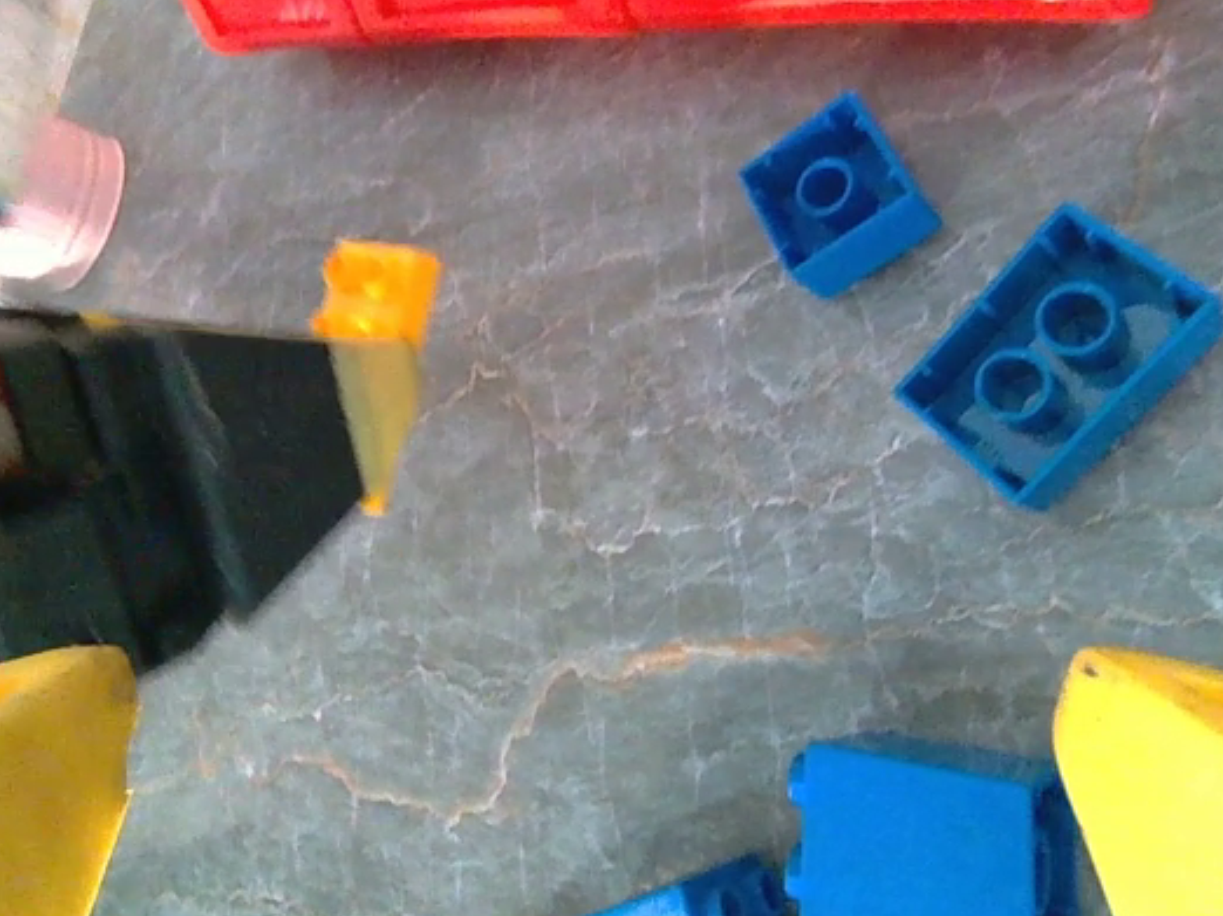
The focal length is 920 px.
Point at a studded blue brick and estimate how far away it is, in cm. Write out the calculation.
Pixel: (1083, 333)
Edge pixels: (990, 287), (1138, 420)
Size in the image = √((1138 − 990)² + (420 − 287)²) = 199 px
Actual size ≈ 3.5 cm
Depth = focal length × actual size ÷ size in the image = 920 × 3.5 ÷ 199 = 16.2 cm
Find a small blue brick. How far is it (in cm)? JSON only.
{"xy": [921, 830], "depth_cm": 15.0}
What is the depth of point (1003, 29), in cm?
20.8
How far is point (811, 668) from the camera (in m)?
0.20
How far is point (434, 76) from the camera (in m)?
0.34
